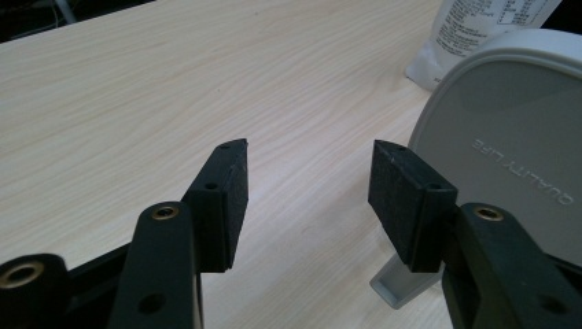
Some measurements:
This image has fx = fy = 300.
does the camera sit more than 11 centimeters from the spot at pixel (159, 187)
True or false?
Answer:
true
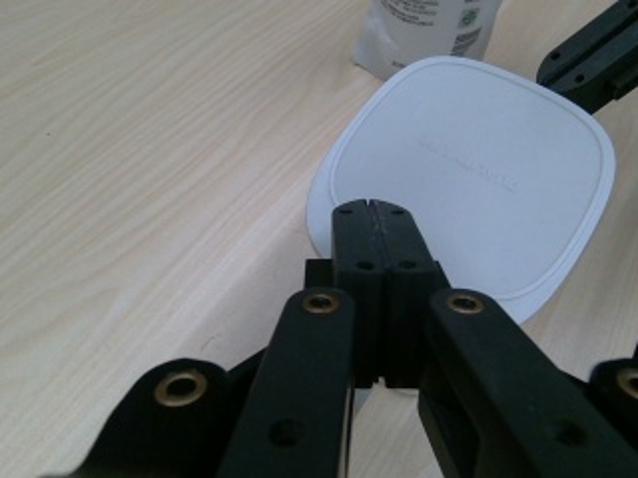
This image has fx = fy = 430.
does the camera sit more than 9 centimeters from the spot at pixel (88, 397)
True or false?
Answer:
true
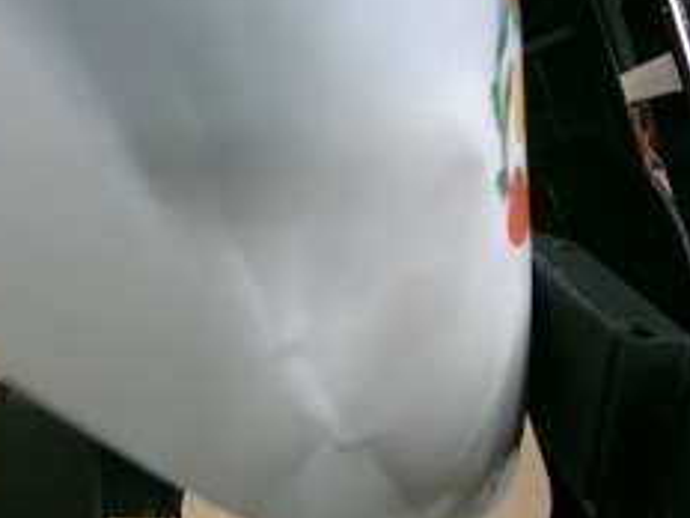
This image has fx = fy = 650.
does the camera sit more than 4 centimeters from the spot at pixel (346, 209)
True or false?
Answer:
true
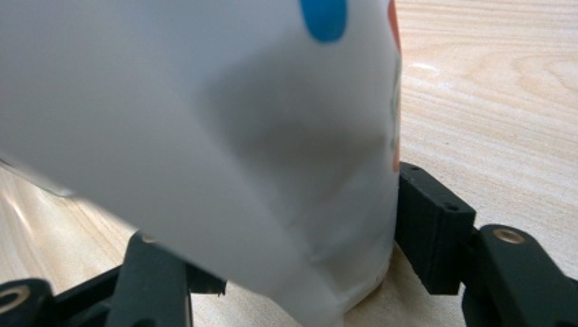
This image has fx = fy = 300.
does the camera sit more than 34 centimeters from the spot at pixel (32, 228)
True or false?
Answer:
false
